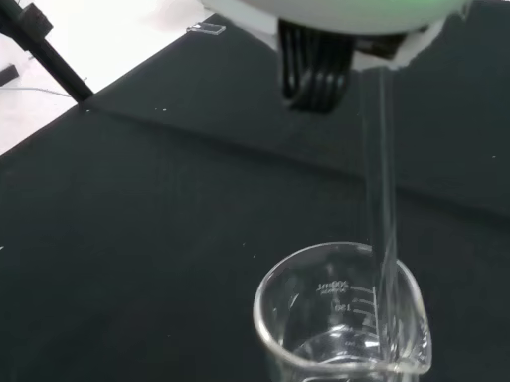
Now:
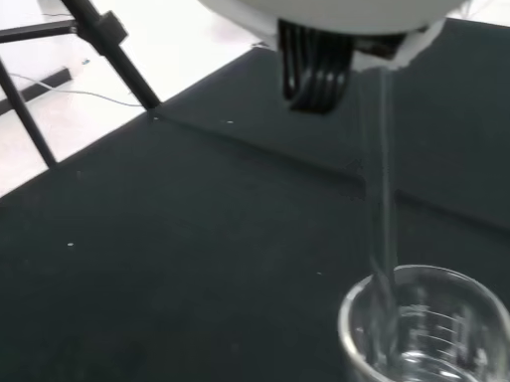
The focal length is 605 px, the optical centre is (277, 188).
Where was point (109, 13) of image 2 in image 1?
[31, 6]
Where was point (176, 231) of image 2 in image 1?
[110, 225]
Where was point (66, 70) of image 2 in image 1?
[12, 66]
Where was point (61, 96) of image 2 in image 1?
[9, 94]
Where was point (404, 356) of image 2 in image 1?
[329, 332]
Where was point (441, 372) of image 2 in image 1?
[366, 343]
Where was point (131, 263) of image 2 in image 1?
[64, 261]
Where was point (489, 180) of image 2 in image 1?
[420, 150]
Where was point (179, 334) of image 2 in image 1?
[114, 330]
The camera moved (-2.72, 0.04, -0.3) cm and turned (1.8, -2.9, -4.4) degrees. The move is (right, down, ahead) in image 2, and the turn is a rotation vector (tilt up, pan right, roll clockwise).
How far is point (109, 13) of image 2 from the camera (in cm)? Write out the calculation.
Same point in image 1: (31, 6)
Lens distortion: small
Corrected for the turn = (31, 6) rotated by (-1.8, 2.9, 4.4) degrees = (81, 13)
Disparity in x = 81 - 109 = -28 px
Pixels from centre = 81 - 277 = -196 px
Depth = (focal length * move right - pixels from centre * move ahead) / disparity = (605 * (-2.72) - (-196) * (-0.3)) / (-28) = (-1645.6 - 58.8) / (-28) = -1704.4 / (-28) = 60.9 cm
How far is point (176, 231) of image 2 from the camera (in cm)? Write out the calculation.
Same point in image 1: (110, 225)
Lens distortion: small
Corrected for the turn = (110, 225) rotated by (-1.8, 2.9, 4.4) degrees = (139, 232)
Disparity in x = 139 - 176 = -37 px
Pixels from centre = 139 - 277 = -138 px
Depth = (focal length * move right - pixels from centre * move ahead) / disparity = (605 * (-2.72) - (-138) * (-0.3)) / (-37) = (-1645.6 - 41.4) / (-37) = -1687 / (-37) = 45.6 cm
